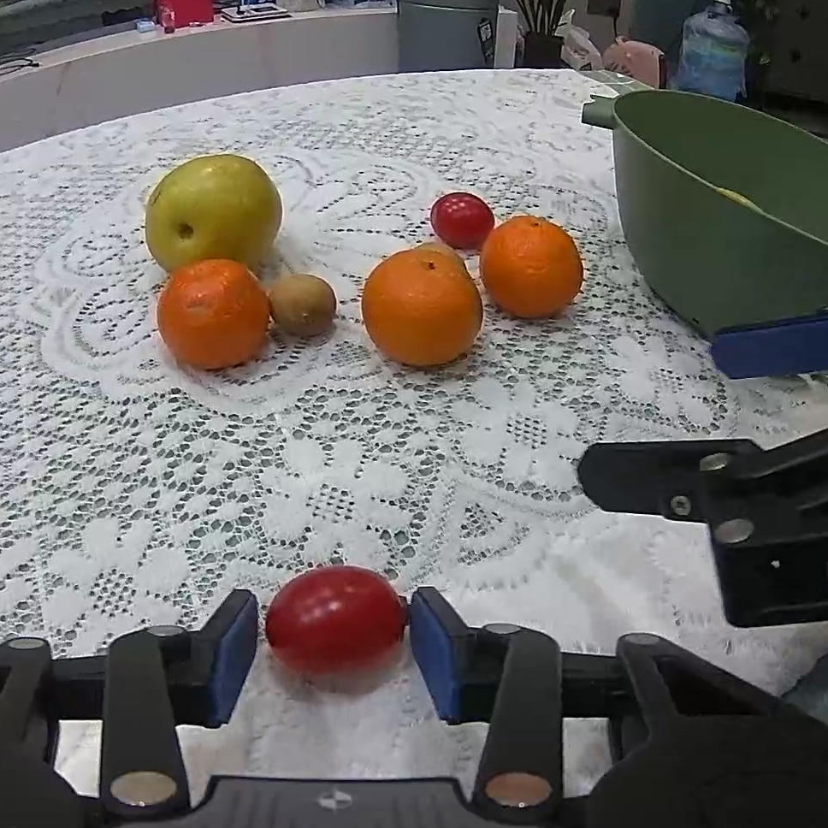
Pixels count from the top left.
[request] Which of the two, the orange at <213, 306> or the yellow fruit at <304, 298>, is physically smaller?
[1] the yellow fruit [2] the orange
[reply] 1
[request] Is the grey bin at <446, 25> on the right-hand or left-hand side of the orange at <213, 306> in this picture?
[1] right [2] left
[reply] 1
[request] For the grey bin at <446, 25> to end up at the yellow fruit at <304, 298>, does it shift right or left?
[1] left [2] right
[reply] 1
